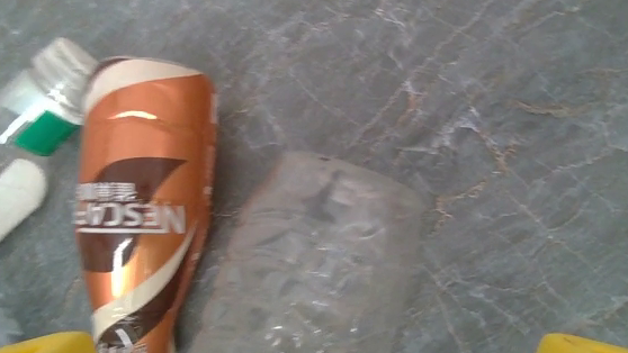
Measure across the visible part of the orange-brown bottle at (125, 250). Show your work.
Actual span ≈ 5.1 cm
Opposite edges: (78, 247), (200, 255)
Span in pixels = √((200 - 78)² + (255 - 247)²) = 122 px
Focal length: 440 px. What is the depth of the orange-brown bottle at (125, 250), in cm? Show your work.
Depth = focal length × actual span / span in pixels = 440 × 5.1 / 122 = 18.4 cm
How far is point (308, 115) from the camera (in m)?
0.219
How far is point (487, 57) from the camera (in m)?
0.194
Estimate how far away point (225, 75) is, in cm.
24.4
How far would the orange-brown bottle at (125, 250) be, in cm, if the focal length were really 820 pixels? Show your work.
Depth = focal length × actual span / span in pixels = 820 × 5.1 / 122 = 34.3 cm
